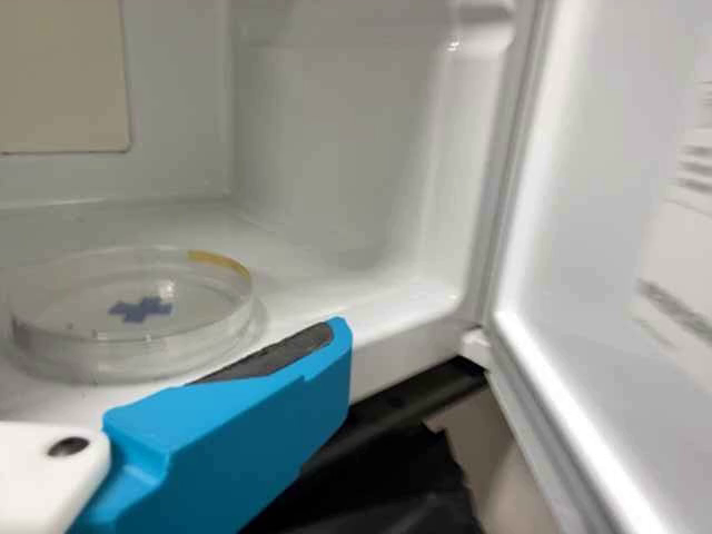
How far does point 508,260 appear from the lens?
0.888ft

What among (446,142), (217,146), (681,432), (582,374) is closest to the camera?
(681,432)

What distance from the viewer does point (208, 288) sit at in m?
0.281

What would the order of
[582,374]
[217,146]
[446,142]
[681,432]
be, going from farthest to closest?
[217,146] > [446,142] > [582,374] > [681,432]

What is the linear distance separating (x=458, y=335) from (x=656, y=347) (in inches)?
4.88

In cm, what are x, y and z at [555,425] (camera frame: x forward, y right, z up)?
(21.2, 8.4, -6.7)

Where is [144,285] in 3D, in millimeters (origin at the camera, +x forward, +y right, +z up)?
(274, -115, -10)

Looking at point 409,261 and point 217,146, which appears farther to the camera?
point 217,146

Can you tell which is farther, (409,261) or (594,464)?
(409,261)

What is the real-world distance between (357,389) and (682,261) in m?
0.144

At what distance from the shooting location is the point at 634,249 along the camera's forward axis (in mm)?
179

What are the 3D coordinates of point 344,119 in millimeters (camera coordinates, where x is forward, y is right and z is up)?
(332, -8, 97)

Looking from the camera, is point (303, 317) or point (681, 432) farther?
point (303, 317)

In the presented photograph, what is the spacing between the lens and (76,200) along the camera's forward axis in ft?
1.263

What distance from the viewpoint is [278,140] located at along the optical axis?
15.27 inches

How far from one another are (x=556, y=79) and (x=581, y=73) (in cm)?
1.6

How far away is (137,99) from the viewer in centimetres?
38.1

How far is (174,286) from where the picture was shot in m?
0.279

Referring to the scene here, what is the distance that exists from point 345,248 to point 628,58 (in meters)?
0.199

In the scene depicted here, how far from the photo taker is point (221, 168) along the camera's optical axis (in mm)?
439

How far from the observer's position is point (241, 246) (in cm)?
34.7

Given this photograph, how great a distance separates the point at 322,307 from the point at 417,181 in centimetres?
9.3

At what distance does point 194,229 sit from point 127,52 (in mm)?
136
